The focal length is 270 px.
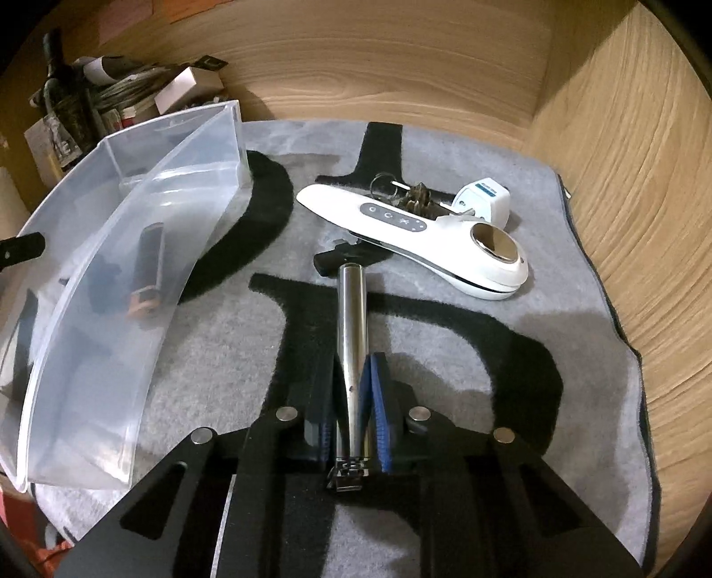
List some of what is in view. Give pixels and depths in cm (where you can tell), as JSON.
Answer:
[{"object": "table", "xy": [645, 156]}, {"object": "white plug adapter", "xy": [485, 196], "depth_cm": 15.7}, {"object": "metal nail clipper", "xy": [352, 338], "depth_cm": 12.2}, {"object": "grey mat", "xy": [556, 249], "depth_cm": 17.8}]

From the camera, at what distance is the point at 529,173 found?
0.708ft

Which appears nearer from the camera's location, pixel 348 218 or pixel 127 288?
pixel 127 288

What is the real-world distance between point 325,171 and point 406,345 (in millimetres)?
171

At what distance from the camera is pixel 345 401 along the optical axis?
0.105m

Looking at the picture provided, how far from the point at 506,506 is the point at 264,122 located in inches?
15.68

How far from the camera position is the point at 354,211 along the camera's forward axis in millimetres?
162

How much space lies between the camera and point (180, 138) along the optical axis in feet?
0.580

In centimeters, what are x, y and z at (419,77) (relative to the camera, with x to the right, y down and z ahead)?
(8.9, -27.6, 25.6)

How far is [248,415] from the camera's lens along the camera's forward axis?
0.364 ft

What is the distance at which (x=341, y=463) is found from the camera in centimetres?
9.0

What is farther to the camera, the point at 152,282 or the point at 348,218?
the point at 348,218

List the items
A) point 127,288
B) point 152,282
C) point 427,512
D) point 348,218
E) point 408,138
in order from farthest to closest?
point 408,138 > point 348,218 > point 152,282 > point 127,288 > point 427,512

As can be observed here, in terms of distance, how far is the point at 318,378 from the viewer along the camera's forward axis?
0.098 metres

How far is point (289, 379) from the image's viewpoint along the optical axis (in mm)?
123

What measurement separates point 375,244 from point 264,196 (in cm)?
10.5

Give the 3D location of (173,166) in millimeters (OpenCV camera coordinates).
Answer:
(-95, -70, 114)

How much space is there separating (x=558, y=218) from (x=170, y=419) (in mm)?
332
